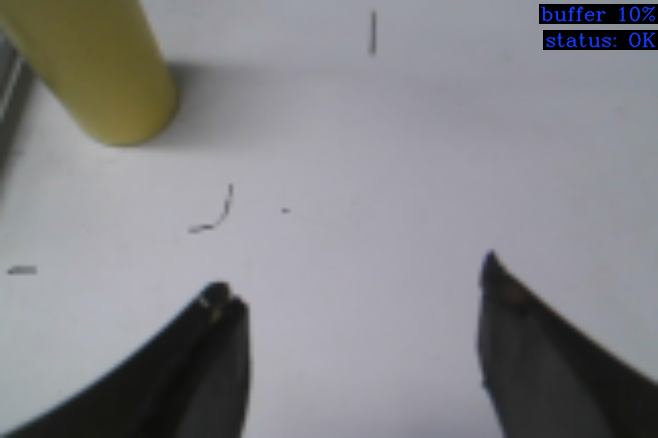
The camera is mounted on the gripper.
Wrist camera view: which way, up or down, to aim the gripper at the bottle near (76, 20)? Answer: up
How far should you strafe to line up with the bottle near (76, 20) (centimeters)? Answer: left 12 cm
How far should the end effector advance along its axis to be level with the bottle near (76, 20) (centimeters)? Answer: 15 cm
